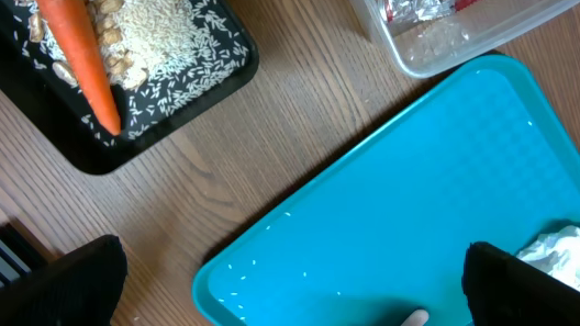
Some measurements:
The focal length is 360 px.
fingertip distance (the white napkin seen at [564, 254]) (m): 0.42
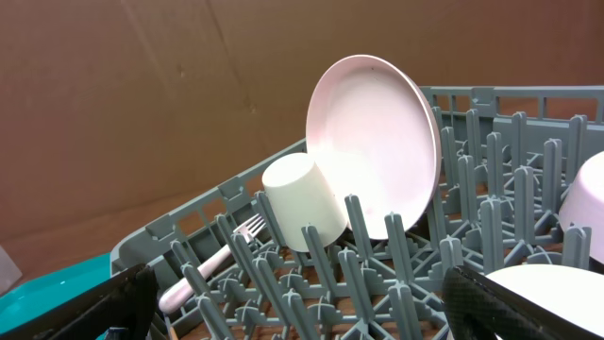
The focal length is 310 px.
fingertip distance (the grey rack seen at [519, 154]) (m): 0.40
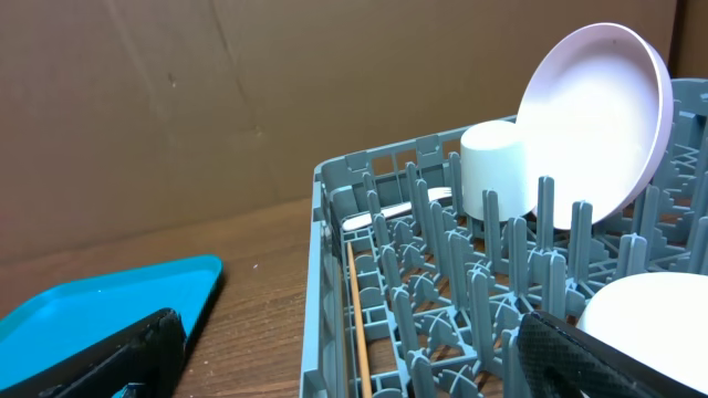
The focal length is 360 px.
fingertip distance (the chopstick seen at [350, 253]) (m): 0.33
